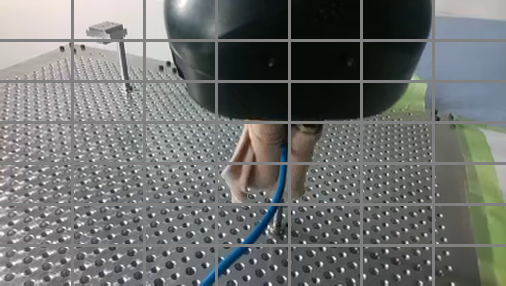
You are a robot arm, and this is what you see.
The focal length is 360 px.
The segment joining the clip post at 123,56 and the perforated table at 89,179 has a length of 26.5 cm.
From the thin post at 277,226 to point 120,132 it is 28.3 cm.
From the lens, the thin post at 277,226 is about 38.0 cm away.
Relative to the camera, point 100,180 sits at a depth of 43.4 cm.
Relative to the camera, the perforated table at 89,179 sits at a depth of 43.4 cm.
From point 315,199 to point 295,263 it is 10.2 cm.
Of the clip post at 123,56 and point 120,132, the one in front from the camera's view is point 120,132.
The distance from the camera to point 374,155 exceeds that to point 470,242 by 13.0 cm.
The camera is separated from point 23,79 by 65.0 cm.
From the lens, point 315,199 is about 43.5 cm away.
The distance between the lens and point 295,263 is 35.4 cm.
